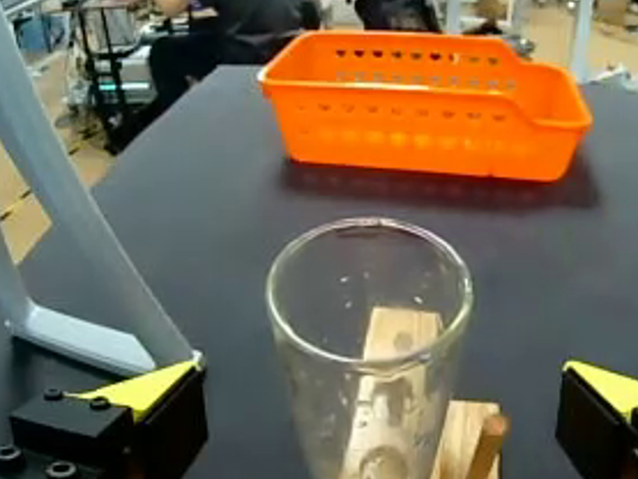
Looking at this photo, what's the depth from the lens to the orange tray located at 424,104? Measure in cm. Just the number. 37.9
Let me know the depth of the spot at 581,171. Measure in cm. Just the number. 41.8
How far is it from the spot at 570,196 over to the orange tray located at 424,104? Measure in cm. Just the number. 15.5
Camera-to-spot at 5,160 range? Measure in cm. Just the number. 227.8
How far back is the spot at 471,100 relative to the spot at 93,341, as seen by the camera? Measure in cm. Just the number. 6.4
